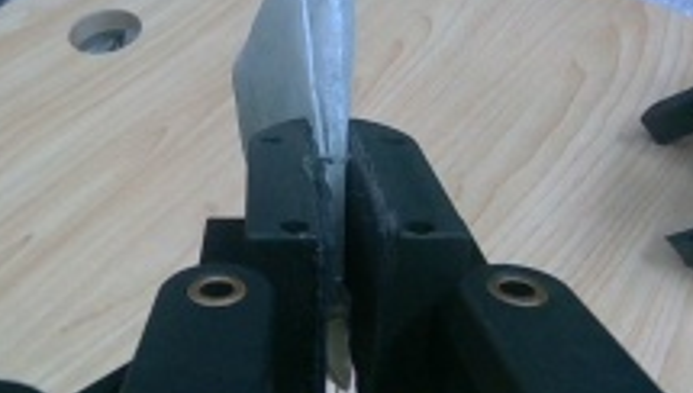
(1) How far does the spot at (x=62, y=272) lie from the point of view of this shot? Measure in meters.
Solution: 0.331
(2) How far does the tea bag located at (x=298, y=53) lie from the point of view of this shot? Measure in meters.
Solution: 0.116
(3) How far does the spot at (x=175, y=33) lie from the point of view of this shot? Measure in meters.
Solution: 0.452
(4) How far does the spot at (x=75, y=227) lie from the point of view of this shot? Measure in meters.
Solution: 0.349
(5) How far does the spot at (x=14, y=11) lie from the point of view of this shot? Measure in meters.
Solution: 0.464
(6) How far does the spot at (x=259, y=307) lie from the point of view of this shot? Measure in meters.
Solution: 0.070
(7) Are the camera and the spot at (x=575, y=259) separated by more than 0.8 m?
Solution: no
